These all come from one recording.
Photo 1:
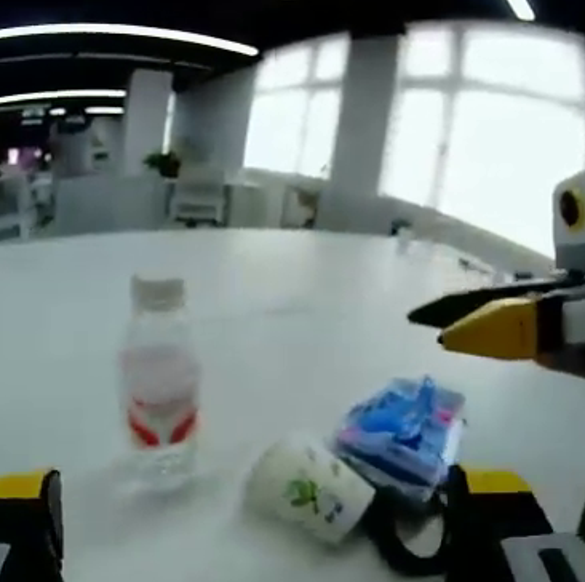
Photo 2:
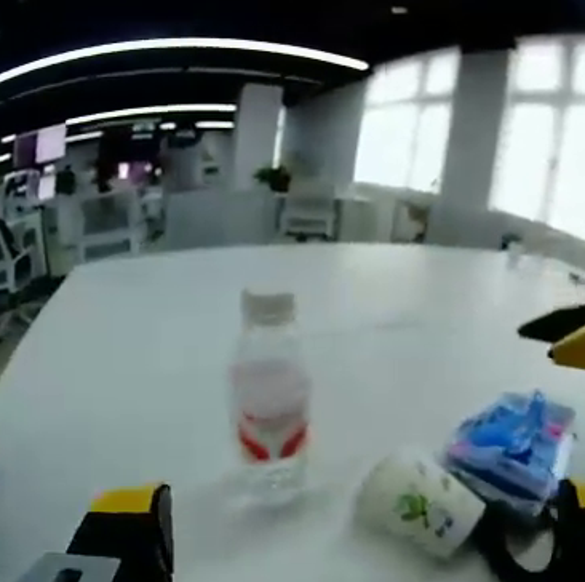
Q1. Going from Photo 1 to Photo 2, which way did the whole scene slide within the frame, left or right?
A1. right

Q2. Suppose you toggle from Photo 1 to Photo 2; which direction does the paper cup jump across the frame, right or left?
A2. right

